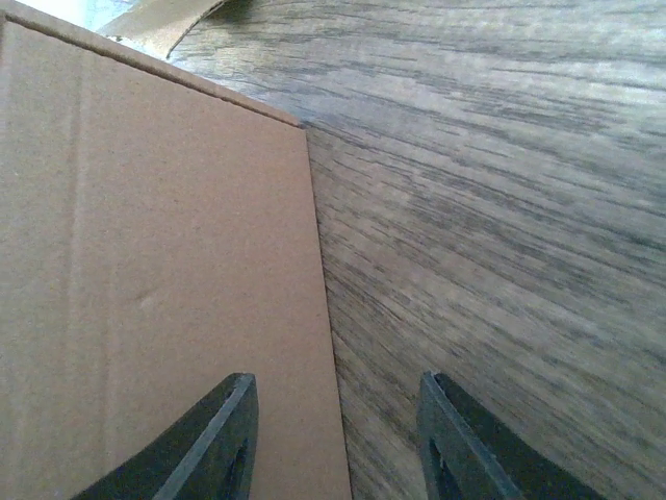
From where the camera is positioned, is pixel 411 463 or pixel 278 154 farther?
pixel 278 154

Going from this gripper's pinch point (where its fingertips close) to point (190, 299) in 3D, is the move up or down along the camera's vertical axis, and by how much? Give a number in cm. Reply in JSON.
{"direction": "up", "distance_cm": 2.3}

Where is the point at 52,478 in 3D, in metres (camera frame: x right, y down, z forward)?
(-0.046, 0.038, 0.067)

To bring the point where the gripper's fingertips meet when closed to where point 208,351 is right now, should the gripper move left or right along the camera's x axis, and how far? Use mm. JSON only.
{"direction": "left", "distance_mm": 30}

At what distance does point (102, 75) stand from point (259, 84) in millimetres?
91

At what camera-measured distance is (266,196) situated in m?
0.124

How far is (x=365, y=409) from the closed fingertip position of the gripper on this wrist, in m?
0.025

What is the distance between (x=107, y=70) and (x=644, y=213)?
4.71 inches

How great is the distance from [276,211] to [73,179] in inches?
2.19

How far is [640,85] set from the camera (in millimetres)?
75

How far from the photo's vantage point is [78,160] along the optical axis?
0.085 m

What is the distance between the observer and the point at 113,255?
0.279ft

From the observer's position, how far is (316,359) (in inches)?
4.74

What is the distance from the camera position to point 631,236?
2.90 inches

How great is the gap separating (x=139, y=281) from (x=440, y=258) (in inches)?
2.79

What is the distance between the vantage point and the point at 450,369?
0.321 ft

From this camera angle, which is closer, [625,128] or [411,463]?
[625,128]

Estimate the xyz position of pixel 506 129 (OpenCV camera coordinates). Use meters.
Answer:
(0.041, -0.028, 0.093)

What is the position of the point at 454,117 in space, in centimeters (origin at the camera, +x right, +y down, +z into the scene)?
(3.2, -3.4, 10.4)

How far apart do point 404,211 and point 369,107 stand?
3.7 centimetres

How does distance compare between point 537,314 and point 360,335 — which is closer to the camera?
point 537,314

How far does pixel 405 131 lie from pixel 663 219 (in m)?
0.065

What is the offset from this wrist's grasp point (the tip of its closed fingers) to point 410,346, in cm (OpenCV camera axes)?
(1.9, -0.9, 1.2)

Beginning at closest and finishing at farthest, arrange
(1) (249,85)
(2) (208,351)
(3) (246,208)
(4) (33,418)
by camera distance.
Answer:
1. (4) (33,418)
2. (2) (208,351)
3. (3) (246,208)
4. (1) (249,85)

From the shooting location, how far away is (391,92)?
0.121 meters

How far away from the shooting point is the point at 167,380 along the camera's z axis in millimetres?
85

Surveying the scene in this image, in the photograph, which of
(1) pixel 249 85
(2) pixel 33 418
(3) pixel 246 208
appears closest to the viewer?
(2) pixel 33 418
